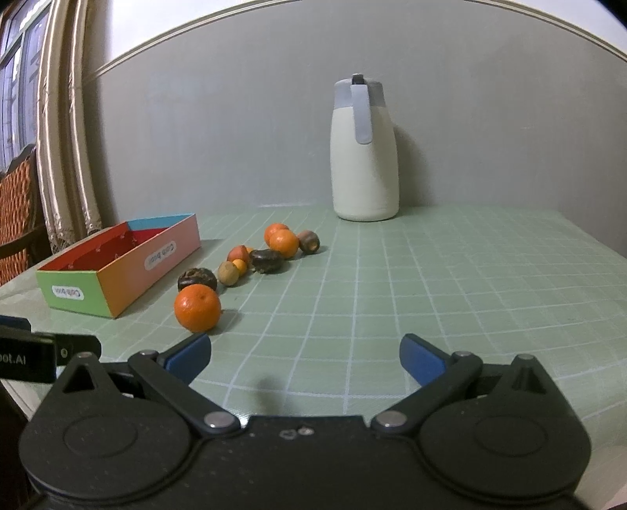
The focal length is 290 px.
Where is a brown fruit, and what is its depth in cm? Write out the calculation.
Location: (310, 241)
Edges: (306, 230), (312, 254)
Apparent size = √((312 - 306)² + (254 - 230)²) = 25 px
Physical size ≈ 3.2 cm
Depth = focal length × physical size / apparent size = 290 × 3.2 / 25 = 37.1 cm
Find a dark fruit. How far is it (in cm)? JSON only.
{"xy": [196, 275], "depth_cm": 29.9}
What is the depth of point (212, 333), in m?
0.240
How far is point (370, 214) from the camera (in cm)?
50.3
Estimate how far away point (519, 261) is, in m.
0.307
